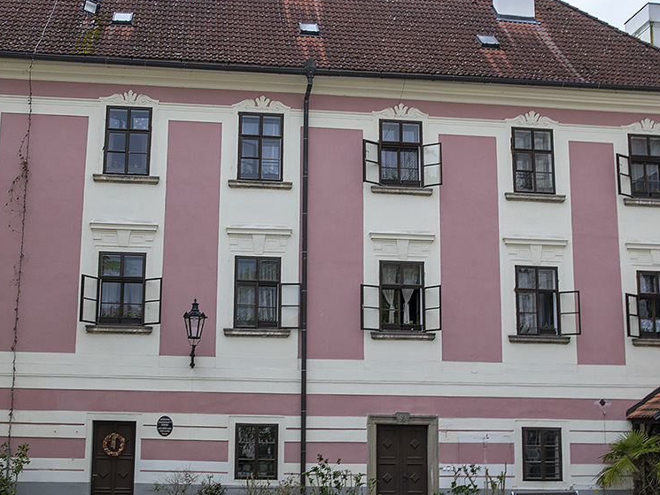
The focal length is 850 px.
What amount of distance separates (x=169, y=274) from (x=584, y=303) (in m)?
9.03

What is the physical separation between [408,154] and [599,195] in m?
4.42

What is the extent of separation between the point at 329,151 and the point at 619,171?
6652 mm

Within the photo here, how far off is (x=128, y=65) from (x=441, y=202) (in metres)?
7.43

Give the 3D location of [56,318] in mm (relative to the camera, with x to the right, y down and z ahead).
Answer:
(-5604, 1450, 17155)

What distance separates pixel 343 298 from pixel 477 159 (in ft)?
14.7

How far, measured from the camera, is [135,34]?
1942 cm

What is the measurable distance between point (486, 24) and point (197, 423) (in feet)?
41.7

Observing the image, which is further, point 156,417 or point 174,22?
point 174,22

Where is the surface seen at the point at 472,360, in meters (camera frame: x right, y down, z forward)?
(3.04, 2.43, 18.23)

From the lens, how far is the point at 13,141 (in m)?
17.8

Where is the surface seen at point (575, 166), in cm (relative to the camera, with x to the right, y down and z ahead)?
(556, -182, 1962)

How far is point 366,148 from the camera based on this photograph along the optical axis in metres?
18.8

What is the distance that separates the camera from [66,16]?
1979 centimetres

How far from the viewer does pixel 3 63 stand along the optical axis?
1806 centimetres

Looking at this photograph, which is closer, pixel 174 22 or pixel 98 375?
pixel 98 375

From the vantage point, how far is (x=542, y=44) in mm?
21704

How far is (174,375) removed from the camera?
17.2m

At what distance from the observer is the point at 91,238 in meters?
17.6

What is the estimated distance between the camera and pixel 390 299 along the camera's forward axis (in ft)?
60.2
